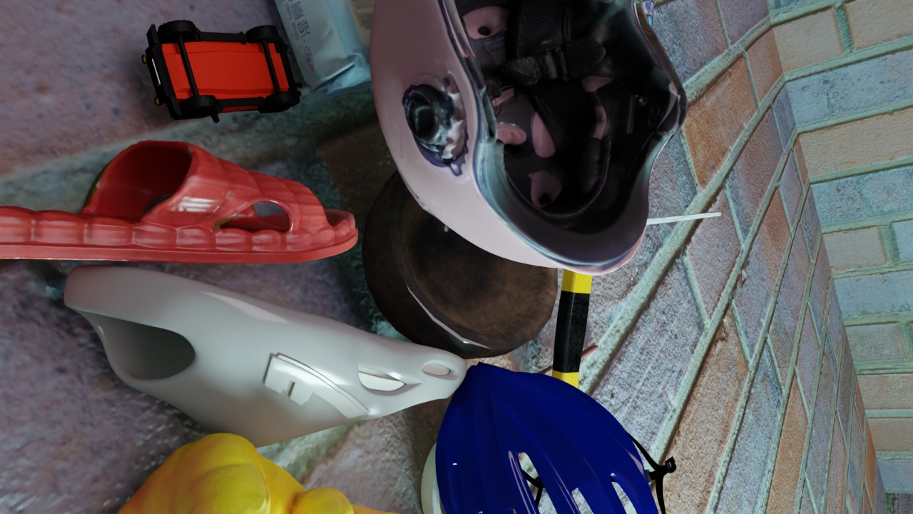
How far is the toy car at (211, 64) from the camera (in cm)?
39.8
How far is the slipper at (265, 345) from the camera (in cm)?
38.4
